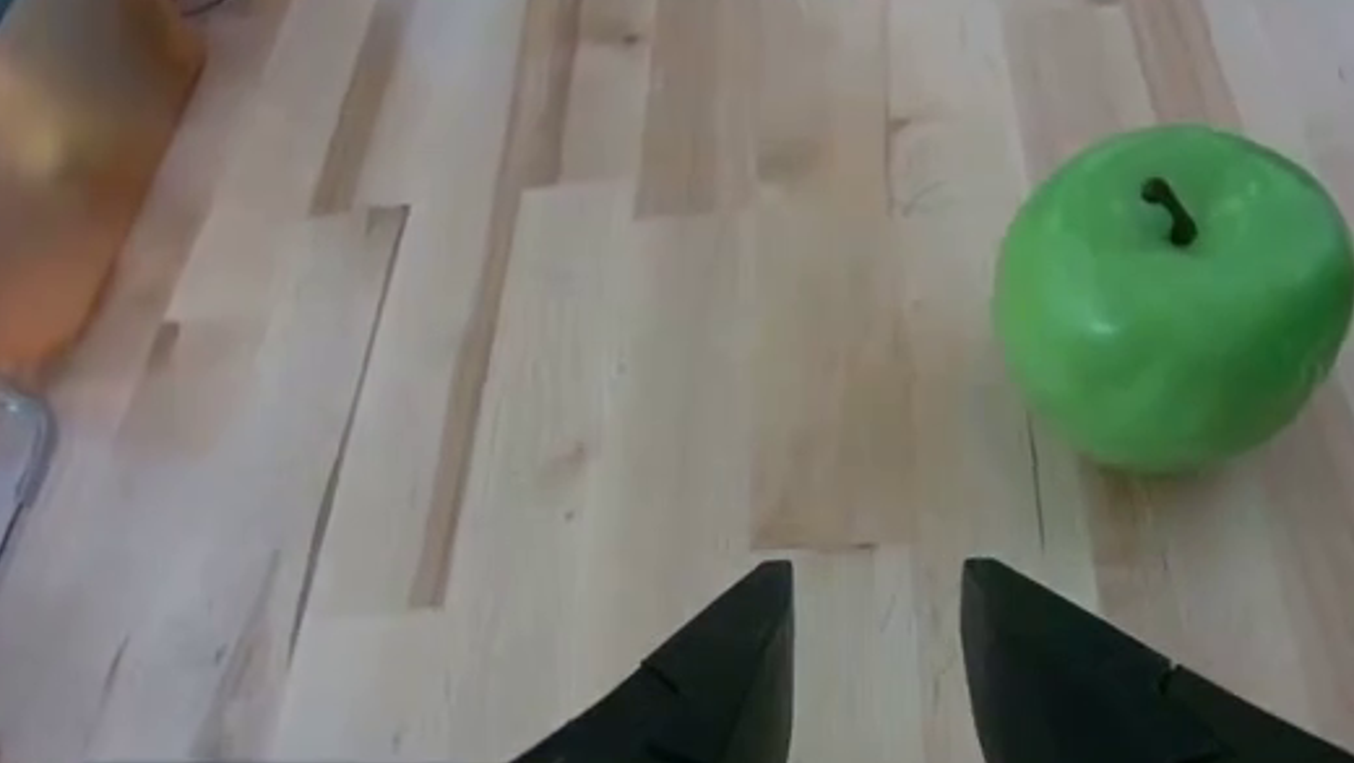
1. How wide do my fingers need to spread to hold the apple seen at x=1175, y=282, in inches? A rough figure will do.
3in
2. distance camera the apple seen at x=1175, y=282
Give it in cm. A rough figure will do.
17cm
